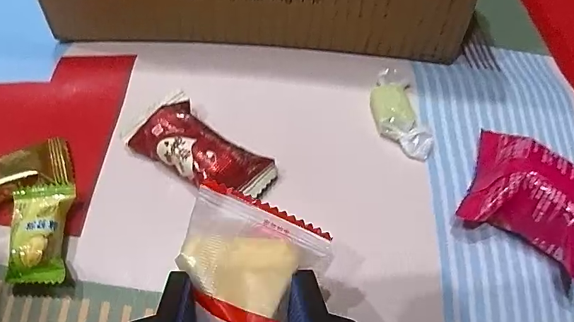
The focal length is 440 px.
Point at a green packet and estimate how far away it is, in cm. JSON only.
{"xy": [37, 234], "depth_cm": 15.6}
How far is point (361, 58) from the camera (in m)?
0.220
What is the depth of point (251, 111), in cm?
20.3
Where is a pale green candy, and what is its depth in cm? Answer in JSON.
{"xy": [393, 111], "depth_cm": 18.6}
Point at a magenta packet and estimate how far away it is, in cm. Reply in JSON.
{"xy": [527, 200], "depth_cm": 14.1}
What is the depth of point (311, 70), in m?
0.216
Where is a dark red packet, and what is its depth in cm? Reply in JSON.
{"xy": [198, 151], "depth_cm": 16.8}
